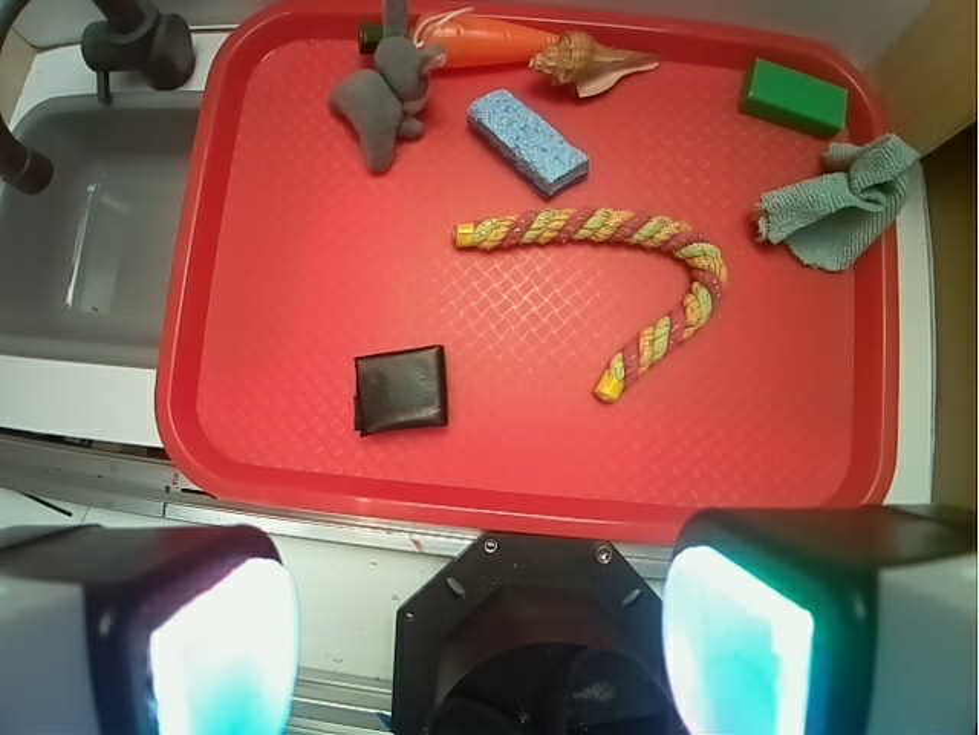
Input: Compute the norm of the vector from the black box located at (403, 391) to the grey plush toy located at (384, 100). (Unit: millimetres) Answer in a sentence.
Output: The actual distance between the black box and the grey plush toy is close to 160 mm.
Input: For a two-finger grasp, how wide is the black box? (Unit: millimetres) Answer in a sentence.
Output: The width across the black box works out to 48 mm.
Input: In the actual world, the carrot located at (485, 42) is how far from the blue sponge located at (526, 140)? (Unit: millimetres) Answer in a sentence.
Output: The 3D distance between the carrot and the blue sponge comes to 68 mm.
